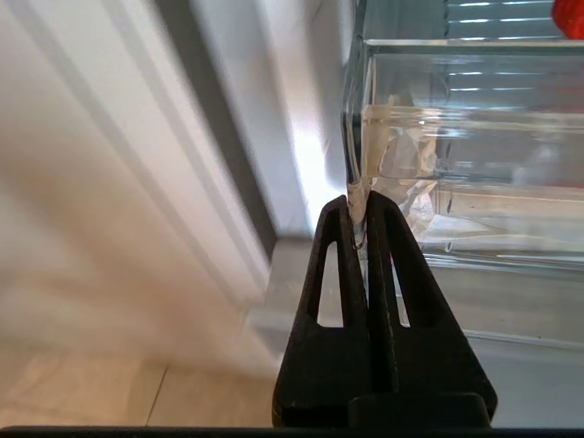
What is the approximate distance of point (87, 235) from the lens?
40.2 cm

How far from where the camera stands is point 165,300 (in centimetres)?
51.3

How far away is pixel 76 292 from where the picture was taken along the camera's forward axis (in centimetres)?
56.0

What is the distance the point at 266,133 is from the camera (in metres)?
0.222

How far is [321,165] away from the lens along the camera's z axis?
23.9 cm

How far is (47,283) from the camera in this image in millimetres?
548

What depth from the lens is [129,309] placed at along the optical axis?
1.892ft

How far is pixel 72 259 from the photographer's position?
46.3 centimetres

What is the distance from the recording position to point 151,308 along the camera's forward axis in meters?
0.552
